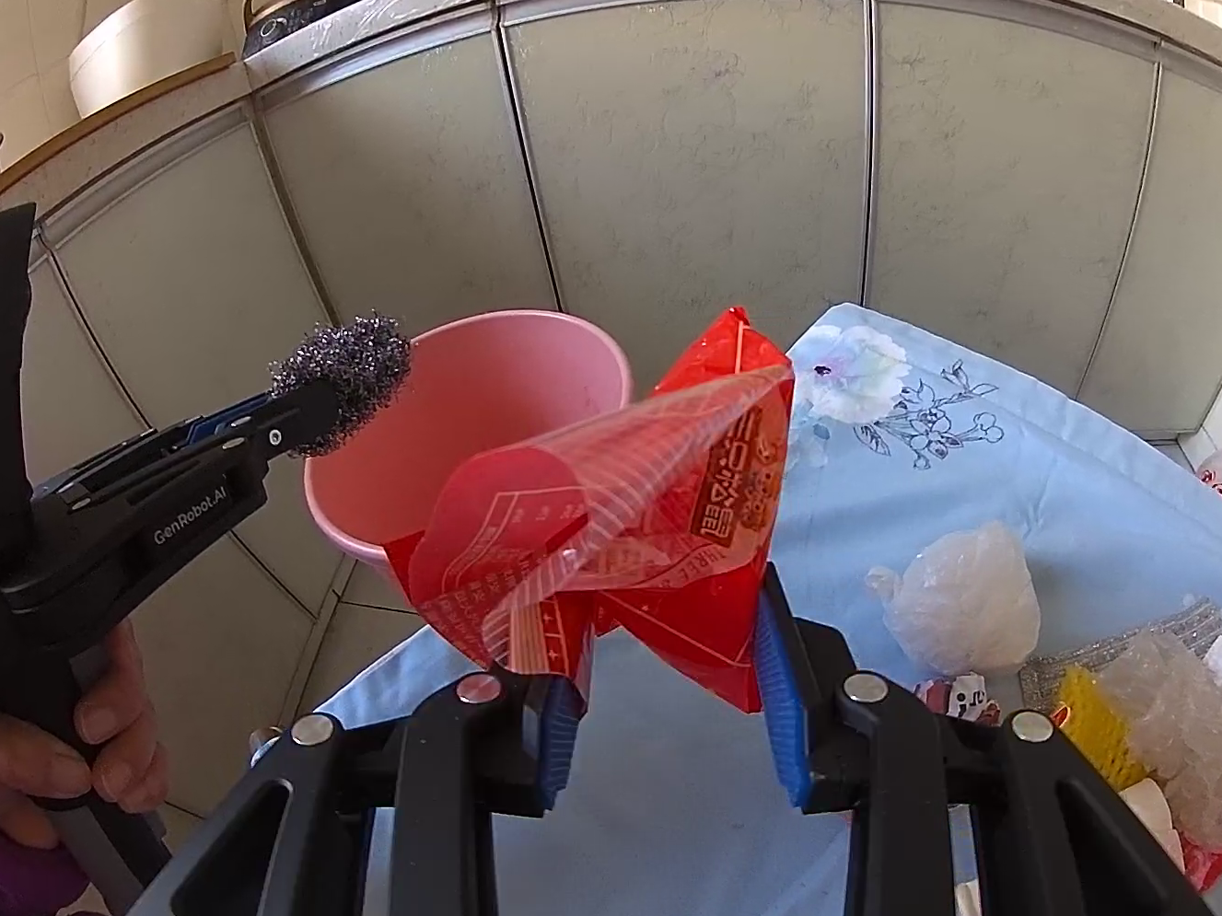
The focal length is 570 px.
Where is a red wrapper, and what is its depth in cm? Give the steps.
Pixel: (640, 516)
Opposite edges: (449, 479), (774, 513)
Size in the image = sqrt((774 - 449)^2 + (513 - 479)^2) = 327 px
Physical size: about 6.0 cm
Depth = focal length * physical size / size in the image = 570 * 6.0 / 327 = 10.5 cm
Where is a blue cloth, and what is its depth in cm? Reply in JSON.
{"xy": [670, 894], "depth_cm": 15.0}
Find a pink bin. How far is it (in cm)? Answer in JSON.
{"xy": [496, 379], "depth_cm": 43.8}
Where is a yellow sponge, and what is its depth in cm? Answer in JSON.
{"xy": [1090, 724], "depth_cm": 14.0}
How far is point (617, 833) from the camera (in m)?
0.169
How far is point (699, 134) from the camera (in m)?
0.562
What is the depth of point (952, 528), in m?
0.247
